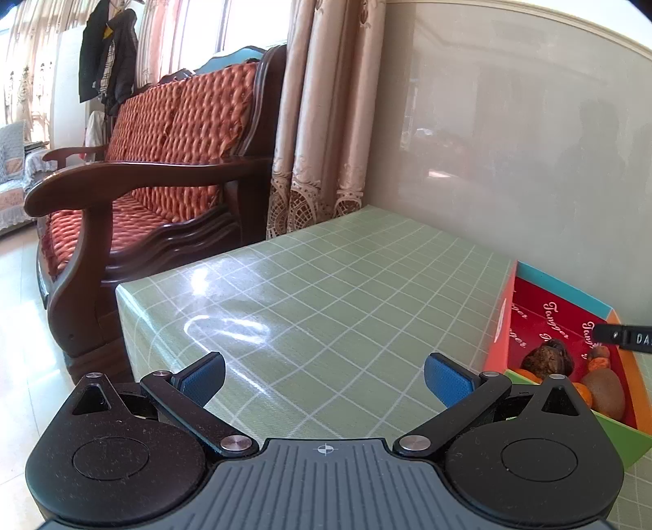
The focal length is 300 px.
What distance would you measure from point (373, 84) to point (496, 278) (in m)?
0.462

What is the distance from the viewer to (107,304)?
51.3 cm

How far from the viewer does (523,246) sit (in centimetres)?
52.0

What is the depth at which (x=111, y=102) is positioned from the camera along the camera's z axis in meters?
1.346

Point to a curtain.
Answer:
(326,122)

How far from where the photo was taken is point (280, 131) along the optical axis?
1.951 ft

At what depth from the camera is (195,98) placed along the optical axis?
81.0cm

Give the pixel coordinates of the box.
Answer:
(499, 326)

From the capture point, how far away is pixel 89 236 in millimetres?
439

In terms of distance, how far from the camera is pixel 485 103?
472mm

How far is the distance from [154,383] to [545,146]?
655mm

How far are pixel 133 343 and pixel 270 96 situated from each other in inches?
25.78

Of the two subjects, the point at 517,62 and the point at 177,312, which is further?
the point at 517,62

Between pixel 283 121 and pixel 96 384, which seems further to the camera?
pixel 283 121

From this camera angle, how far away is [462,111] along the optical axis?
50.9cm

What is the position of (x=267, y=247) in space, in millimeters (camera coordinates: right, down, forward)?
(-77, -45, 395)

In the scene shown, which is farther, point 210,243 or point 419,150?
point 210,243

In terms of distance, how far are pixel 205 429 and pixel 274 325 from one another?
20.1cm

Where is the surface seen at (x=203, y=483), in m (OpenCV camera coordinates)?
(-0.024, 0.040, 0.047)

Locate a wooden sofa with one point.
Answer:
(162,162)
